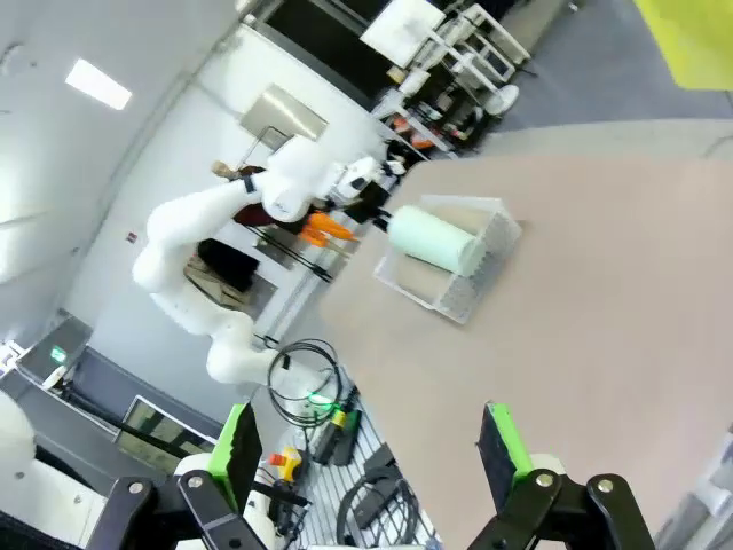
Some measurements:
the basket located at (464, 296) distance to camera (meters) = 0.7
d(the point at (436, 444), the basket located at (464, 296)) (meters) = 0.2
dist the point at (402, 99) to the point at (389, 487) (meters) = 3.0
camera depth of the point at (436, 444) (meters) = 0.6
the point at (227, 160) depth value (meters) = 4.1
